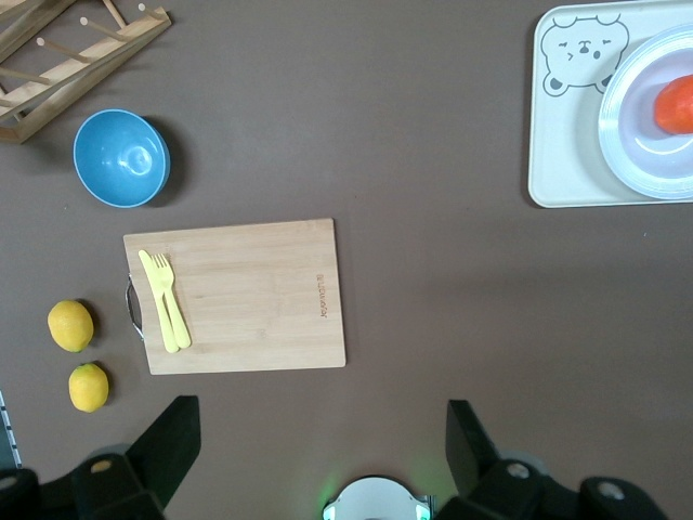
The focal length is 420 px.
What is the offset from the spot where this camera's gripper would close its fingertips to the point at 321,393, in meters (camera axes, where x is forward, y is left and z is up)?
(0.540, 0.038, -0.155)

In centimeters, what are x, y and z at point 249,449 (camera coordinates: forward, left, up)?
(73.7, 17.7, -32.5)

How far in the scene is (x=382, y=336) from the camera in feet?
2.218

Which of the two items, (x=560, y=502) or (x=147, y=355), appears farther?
(x=147, y=355)

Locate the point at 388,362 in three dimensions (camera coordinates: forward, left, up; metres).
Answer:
(0.686, -0.063, -0.159)

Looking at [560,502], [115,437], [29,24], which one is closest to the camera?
[560,502]

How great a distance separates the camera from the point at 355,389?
0.700 meters

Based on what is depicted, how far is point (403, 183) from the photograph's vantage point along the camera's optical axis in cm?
62.4

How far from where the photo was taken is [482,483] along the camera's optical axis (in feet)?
0.340

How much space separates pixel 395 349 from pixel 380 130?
1.118ft

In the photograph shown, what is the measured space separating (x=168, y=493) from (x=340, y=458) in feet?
2.179

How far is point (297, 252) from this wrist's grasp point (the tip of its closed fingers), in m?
0.491

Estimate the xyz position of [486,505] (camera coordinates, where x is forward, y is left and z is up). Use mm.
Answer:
(89, -29, -51)

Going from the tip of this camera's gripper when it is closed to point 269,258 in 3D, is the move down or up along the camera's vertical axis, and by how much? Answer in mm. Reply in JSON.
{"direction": "up", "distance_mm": 72}

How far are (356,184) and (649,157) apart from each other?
1.376 ft

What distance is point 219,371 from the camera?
696 millimetres

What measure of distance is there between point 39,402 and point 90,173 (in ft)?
1.444

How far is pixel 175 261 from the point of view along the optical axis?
2.156ft

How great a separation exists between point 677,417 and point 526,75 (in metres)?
0.594

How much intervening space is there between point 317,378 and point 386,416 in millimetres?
133

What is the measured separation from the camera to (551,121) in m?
0.591

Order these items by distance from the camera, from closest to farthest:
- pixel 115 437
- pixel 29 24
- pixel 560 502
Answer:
pixel 560 502 < pixel 29 24 < pixel 115 437

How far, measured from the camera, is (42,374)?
729 millimetres

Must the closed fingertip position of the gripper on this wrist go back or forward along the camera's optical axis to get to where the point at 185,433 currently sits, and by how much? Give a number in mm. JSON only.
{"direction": "back", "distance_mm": 26}

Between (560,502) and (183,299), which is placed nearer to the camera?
(560,502)

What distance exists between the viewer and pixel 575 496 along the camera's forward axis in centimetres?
10.2
